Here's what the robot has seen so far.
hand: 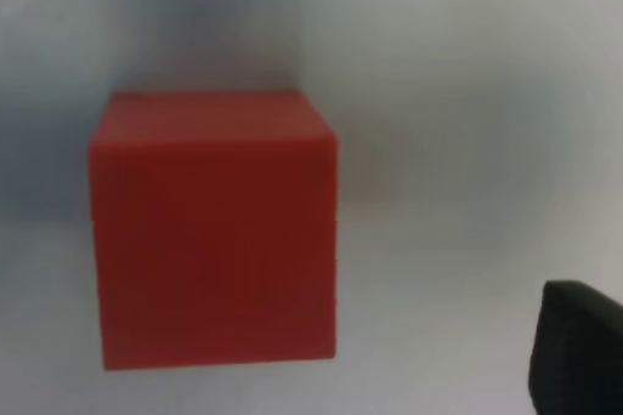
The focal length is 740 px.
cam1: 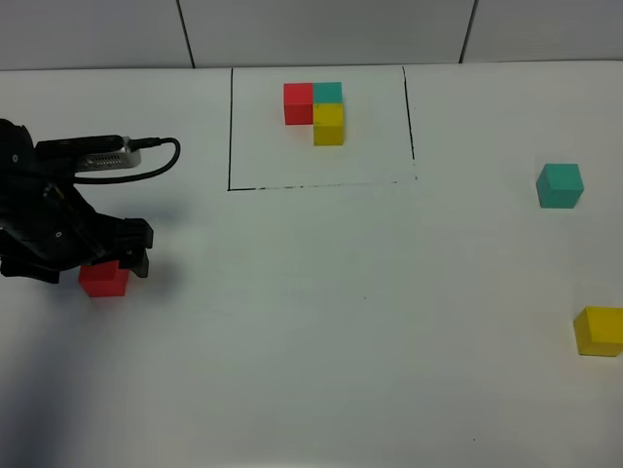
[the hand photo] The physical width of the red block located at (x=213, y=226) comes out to 4 centimetres.
